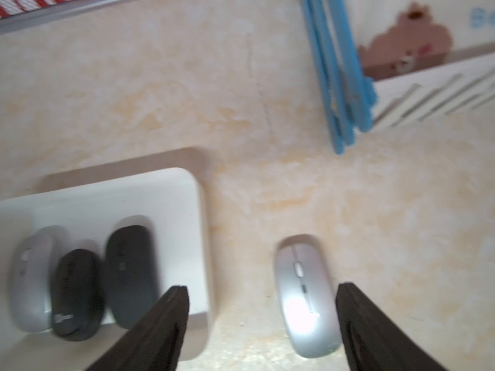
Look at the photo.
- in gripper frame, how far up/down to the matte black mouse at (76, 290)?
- The gripper's vertical error to the matte black mouse at (76, 290), expressed in its own frame, is 0.125 m down.
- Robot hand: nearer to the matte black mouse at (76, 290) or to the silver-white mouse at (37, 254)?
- Comparing distances from the fingertips to the matte black mouse at (76, 290) and to the silver-white mouse at (37, 254), the shorter one belongs to the matte black mouse.
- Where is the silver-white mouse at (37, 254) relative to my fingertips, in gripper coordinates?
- Measured from the fingertips in the gripper's frame, the silver-white mouse at (37, 254) lies 0.280 m left, 0.104 m down and 0.132 m forward.
